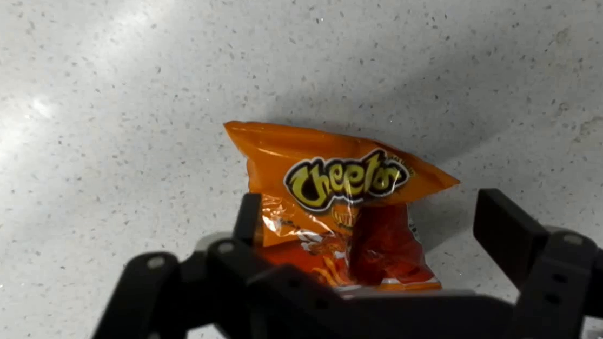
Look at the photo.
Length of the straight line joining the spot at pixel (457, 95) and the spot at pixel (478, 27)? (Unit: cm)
4.0 cm
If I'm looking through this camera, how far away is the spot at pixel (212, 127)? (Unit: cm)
23.2 cm
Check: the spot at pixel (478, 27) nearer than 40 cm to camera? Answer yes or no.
yes
